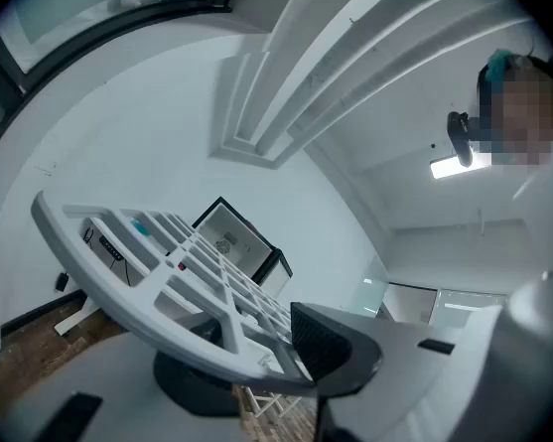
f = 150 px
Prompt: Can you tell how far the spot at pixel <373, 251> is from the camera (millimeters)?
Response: 2168

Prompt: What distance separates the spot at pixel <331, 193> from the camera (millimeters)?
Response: 1849

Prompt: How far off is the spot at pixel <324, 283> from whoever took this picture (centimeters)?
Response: 159.3

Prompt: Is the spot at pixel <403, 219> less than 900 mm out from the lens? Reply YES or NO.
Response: NO

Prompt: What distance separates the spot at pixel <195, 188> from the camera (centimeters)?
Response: 110.6

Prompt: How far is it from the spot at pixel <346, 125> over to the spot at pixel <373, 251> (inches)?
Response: 74.5

